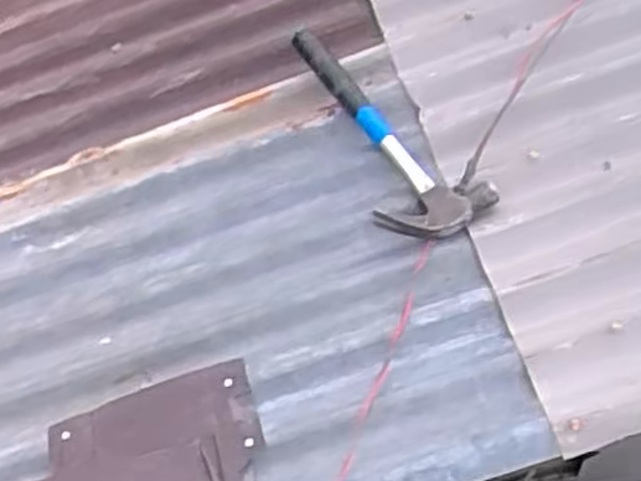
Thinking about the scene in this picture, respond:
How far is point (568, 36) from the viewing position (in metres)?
1.084

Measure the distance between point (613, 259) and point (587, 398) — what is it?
0.511ft

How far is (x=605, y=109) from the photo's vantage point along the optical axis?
1.043 metres

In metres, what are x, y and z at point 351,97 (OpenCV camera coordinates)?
(0.038, -0.175, 1.102)

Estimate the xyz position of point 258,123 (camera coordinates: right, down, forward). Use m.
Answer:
(-0.079, -0.149, 1.147)

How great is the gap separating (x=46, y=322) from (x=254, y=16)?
50.1cm

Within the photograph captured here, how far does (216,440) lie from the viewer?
3.098ft

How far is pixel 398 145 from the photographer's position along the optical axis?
1.043 m

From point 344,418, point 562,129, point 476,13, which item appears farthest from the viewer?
point 476,13

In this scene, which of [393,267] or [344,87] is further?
[344,87]

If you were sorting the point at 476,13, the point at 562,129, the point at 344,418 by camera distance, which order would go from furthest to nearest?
the point at 476,13 > the point at 562,129 > the point at 344,418

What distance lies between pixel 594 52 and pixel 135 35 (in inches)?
25.28

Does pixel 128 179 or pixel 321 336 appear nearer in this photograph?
pixel 321 336

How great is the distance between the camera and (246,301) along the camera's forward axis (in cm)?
103.5

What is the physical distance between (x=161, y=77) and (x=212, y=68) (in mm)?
75

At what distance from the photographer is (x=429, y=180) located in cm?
102.0

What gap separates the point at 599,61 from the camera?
3.504 feet

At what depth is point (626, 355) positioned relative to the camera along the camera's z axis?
890mm

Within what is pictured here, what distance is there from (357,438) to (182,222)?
35.9cm

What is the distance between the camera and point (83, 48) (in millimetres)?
1323

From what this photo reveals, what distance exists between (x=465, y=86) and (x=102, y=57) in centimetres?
54.7

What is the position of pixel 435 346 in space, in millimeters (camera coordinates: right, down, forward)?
(121, 112, 950)

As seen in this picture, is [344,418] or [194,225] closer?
[344,418]
